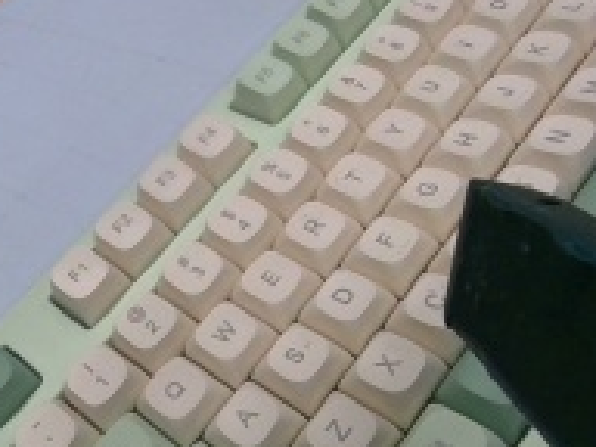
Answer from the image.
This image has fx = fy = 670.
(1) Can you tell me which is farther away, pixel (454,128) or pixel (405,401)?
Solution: Pixel (454,128) is more distant.
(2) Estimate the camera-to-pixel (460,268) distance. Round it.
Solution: Depth: 11 cm.
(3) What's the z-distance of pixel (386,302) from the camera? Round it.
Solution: Looks like 17 cm.
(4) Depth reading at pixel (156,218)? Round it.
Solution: The depth is 19 cm.
